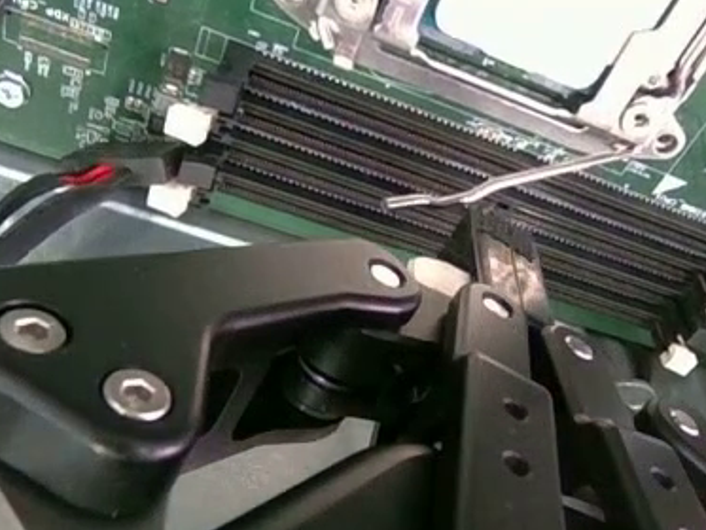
[request] Which one is closer up, the spot at (653, 218) or the spot at (40, 517)?
[reply] spot at (40, 517)
[request] Which one is closer up, the spot at (387, 300) or the spot at (652, 195)?
[reply] spot at (387, 300)
[request] Which one is closer up, the spot at (578, 0) or the spot at (665, 201)?
[reply] spot at (578, 0)
[request] Checking: how far is the spot at (441, 216) from my camera right now in mm? Just the number.
[reply] 194
